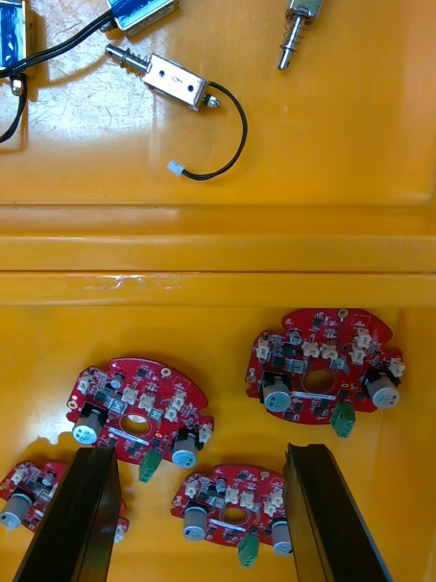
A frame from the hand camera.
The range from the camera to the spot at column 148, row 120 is 0.193 m.
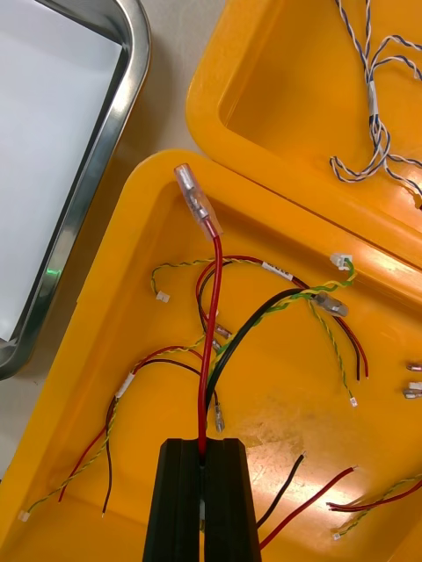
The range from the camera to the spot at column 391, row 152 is 0.221 m.
